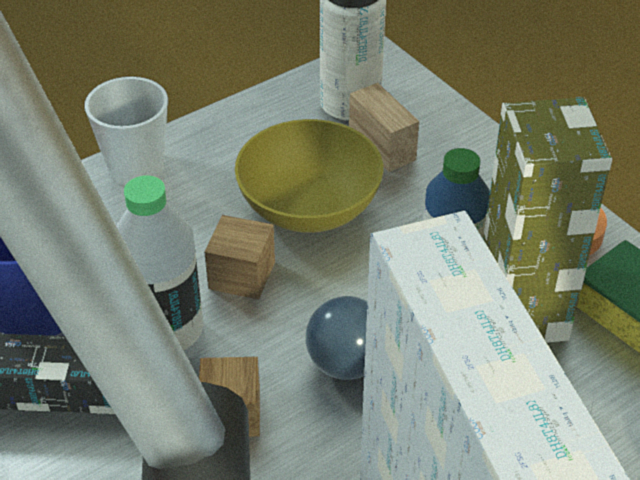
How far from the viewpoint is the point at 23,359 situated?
2.921 feet

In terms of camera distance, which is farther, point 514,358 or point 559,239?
point 559,239

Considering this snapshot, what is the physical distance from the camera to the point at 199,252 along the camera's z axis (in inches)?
40.51

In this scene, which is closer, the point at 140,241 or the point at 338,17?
the point at 140,241

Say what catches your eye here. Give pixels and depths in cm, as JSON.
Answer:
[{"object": "box", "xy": [546, 205], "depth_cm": 83.9}, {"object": "bowl", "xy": [309, 174], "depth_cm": 109.4}]

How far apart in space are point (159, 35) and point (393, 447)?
6.912 ft

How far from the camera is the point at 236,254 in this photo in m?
0.96

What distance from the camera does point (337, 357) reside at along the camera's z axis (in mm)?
886

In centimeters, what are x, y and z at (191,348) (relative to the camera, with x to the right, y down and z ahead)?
(-10.5, 8.9, 93.7)

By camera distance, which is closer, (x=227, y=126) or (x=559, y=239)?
(x=559, y=239)

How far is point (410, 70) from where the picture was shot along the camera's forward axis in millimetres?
1218

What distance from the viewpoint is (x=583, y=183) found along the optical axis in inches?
32.56

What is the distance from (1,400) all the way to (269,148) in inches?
13.61

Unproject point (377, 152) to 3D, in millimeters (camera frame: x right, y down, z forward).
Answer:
(53, -80, 1051)

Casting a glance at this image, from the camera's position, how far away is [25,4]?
2.77 metres

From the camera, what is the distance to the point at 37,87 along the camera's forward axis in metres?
0.51

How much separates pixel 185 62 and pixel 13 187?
212.3 centimetres

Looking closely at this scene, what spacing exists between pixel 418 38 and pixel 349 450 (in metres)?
1.91
